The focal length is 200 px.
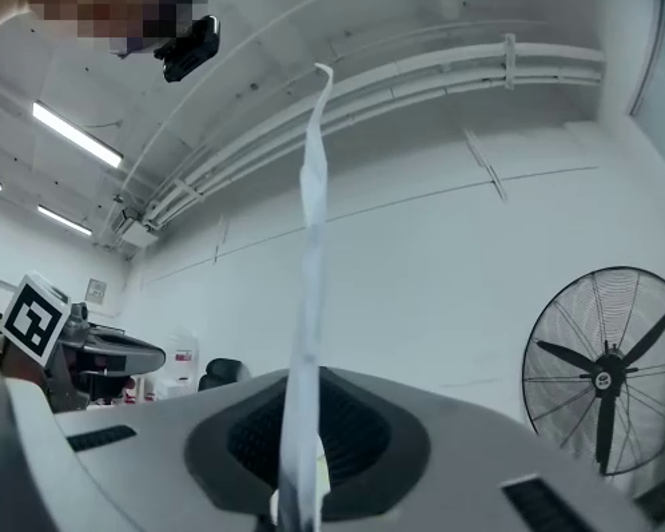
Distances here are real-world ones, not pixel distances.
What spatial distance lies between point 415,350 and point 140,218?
159.28 inches

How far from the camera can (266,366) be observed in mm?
1256

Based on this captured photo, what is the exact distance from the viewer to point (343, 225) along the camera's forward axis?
1389 millimetres

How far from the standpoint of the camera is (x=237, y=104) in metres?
1.873

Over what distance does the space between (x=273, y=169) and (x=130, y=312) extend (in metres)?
4.296

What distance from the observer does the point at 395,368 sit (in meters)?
0.945

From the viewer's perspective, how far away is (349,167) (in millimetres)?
1616

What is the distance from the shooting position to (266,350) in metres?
1.303

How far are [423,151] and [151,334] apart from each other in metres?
3.934

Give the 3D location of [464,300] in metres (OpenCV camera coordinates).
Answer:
(0.662, 0.165, 0.924)

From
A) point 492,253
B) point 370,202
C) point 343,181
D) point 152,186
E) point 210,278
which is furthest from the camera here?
point 152,186

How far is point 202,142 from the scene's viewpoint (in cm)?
219.0

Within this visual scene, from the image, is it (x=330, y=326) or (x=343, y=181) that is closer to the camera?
(x=330, y=326)

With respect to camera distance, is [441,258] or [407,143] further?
[407,143]

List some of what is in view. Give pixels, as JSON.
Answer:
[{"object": "sheet", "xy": [313, 242]}]

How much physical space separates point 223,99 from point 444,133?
2339 mm

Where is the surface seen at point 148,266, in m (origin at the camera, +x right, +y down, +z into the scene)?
(-3.641, -0.017, 3.110)

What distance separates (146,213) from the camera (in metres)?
2.356
